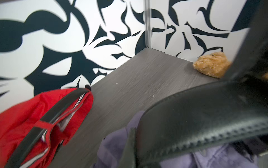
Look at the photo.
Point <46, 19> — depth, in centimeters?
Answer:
It's 34.1 centimeters away.
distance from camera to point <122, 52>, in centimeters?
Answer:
Estimated at 66.2 centimeters.
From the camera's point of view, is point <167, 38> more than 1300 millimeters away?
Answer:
No.
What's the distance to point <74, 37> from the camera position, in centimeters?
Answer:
The camera is 42.7 centimeters from point <74, 37>.
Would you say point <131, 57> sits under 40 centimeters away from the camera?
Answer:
No.
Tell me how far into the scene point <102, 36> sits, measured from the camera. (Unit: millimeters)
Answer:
Around 516 millimeters.
